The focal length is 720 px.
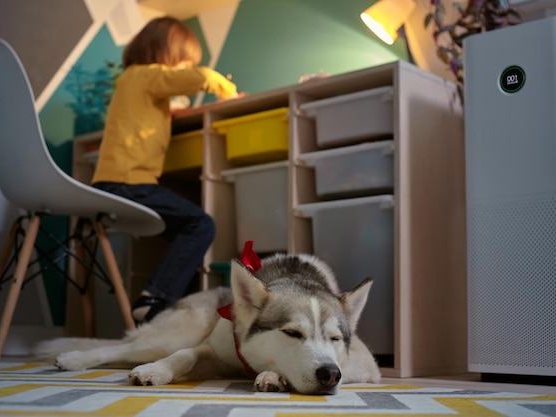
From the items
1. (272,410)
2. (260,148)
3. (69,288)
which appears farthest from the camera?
(69,288)

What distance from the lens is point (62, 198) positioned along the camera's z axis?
2.52 m

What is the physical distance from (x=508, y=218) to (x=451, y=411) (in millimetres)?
910

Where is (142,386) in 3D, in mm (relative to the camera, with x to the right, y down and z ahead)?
(-315, 414, 1675)

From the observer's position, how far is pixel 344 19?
131 inches

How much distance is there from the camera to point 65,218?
11.6 feet

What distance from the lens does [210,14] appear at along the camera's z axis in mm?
4059

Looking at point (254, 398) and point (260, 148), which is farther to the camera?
point (260, 148)

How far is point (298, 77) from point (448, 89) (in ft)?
3.76

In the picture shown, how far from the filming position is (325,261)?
259cm

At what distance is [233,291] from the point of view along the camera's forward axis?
181 cm

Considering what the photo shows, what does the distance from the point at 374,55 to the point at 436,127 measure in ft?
2.73

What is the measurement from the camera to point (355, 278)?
2514 mm

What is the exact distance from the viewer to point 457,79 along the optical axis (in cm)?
276

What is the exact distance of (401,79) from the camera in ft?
7.89

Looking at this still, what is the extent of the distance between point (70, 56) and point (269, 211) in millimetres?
1447

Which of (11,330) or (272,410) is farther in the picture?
(11,330)

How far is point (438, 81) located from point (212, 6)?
1.85 metres

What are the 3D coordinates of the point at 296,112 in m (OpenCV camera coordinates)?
(0.07, -0.36, 2.69)

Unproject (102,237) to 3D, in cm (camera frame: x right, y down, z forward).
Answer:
(-66, 11, 273)

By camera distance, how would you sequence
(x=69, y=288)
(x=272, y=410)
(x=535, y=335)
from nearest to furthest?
(x=272, y=410)
(x=535, y=335)
(x=69, y=288)

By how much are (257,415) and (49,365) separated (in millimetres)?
1257

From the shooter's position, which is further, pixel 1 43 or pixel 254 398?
pixel 1 43
